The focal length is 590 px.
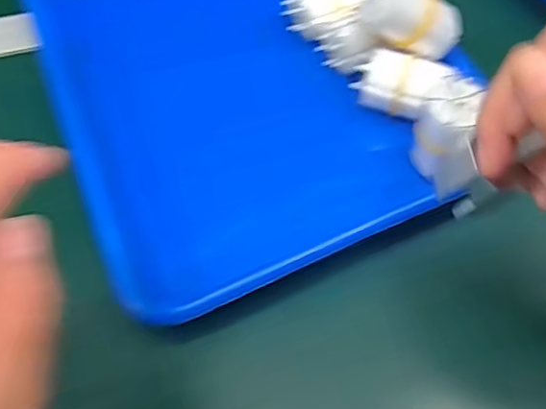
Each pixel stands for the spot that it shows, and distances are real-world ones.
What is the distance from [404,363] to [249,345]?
4.02 inches

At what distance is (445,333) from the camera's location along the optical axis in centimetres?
37.0

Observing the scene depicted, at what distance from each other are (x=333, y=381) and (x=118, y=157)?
19.5cm

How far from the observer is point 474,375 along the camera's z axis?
0.364 metres

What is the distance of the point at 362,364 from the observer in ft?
1.278

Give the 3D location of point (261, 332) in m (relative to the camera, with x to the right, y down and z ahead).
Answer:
(-0.003, 0.084, 0.397)

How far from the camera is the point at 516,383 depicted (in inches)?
13.77

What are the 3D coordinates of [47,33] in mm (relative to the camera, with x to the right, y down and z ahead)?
(-145, -115, 424)

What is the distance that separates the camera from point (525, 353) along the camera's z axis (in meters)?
0.346

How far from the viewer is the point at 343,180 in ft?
1.211

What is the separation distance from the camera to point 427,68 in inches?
14.15

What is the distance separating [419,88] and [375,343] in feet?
0.558

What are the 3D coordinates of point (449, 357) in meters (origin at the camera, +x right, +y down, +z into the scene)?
(0.117, 0.100, 0.371)

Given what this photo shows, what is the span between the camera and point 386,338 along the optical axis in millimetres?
385

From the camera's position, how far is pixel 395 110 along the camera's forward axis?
1.199 ft
